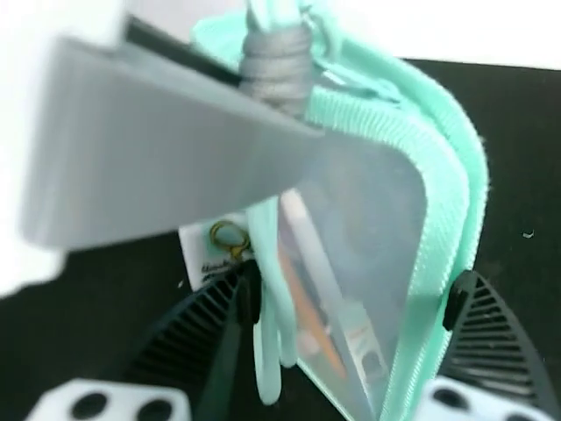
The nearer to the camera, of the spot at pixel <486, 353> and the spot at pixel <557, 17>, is the spot at pixel <486, 353>.
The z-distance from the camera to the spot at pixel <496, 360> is 3 inches.
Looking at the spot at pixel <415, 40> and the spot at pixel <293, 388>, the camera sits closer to the spot at pixel <293, 388>.
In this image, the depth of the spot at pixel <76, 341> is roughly 13 inches.
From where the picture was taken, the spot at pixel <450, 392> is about 3 inches away.
